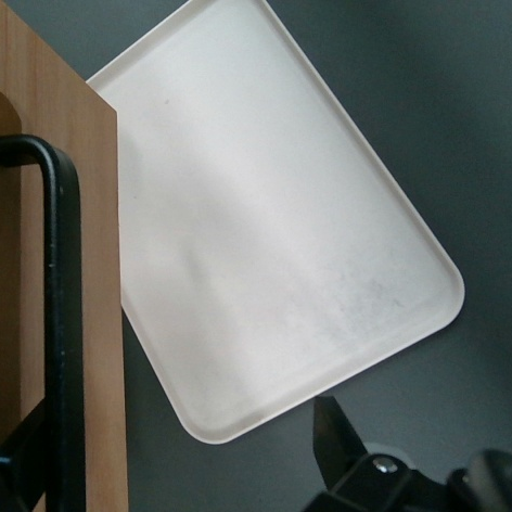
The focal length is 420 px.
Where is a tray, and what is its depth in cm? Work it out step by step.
Position in the image: (282, 239)
Edge pixels: (151, 30), (339, 382)
Size in pixels = √((339 - 151)² + (382 - 30)²) = 399 px
True size ≈ 38.6 cm
Distance from the camera = focal length × true size / size in pixels = 420 × 38.6 / 399 = 40.6 cm
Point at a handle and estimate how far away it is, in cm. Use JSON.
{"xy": [61, 325], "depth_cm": 12.6}
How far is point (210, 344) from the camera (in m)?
0.389
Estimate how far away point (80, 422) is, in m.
0.130
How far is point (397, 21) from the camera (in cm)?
36.2
